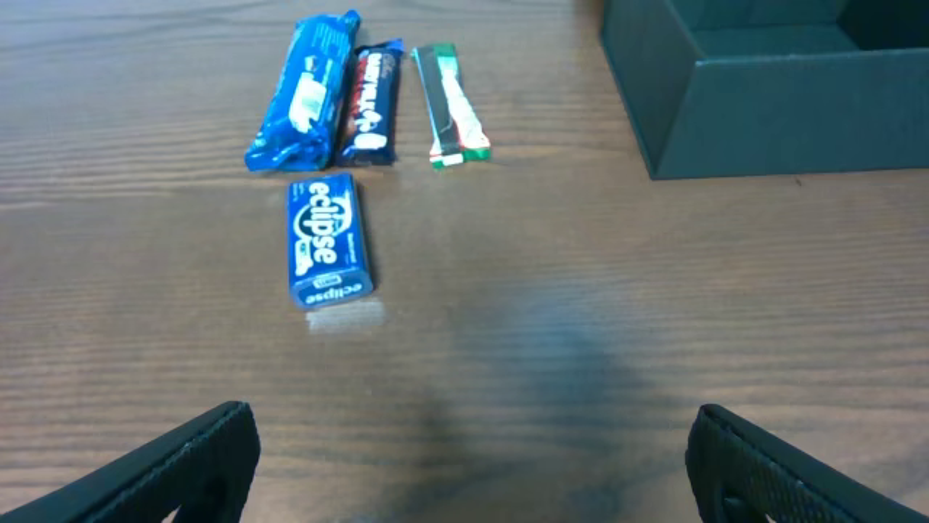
### fingertips to the blue Eclipse pack at (327, 256), forward component along the gripper's axis only in millimeters?
144 millimeters

### Which way is the blue Eclipse pack at (327, 256), left or right of the gripper jaws?
left

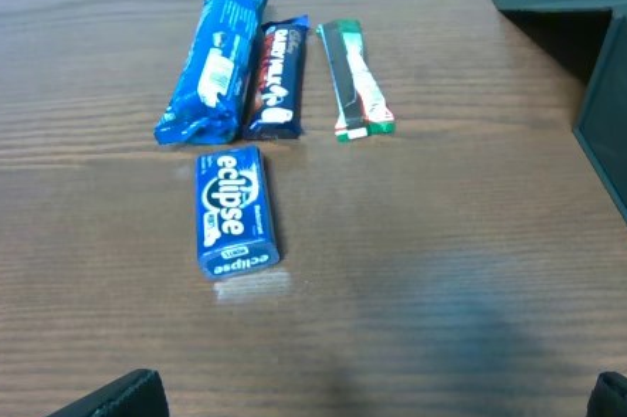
### fingertips to the blue Eclipse pack at (234, 227), forward component along the gripper's axis only in millimeters?
144 millimeters

### Which way is the blue Eclipse pack at (234, 227), left or right of the gripper jaws?
left

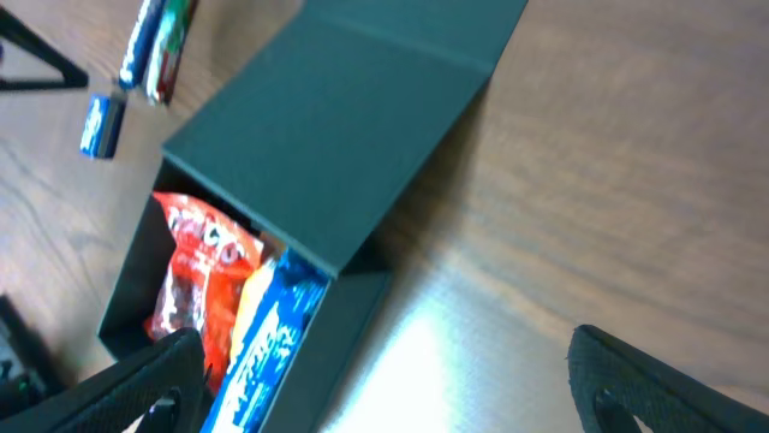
### fingertips to the lid at (308, 143), forward component along the gripper's axis only in millimeters?
211 millimeters

### Which way is the lid at (308, 143), left or right of the gripper jaws?
left

